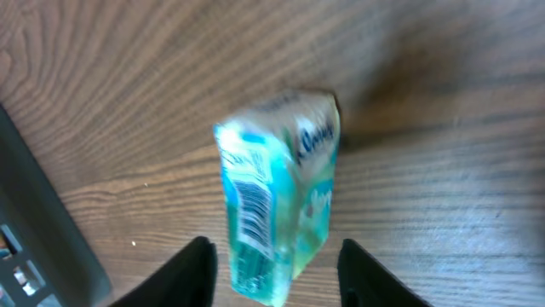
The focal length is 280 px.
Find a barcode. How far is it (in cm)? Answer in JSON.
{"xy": [254, 194], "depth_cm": 8.2}
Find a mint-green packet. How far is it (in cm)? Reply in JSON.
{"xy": [277, 139], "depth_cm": 7.6}
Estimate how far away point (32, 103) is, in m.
0.228
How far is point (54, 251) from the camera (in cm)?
25.3
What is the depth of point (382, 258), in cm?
13.6
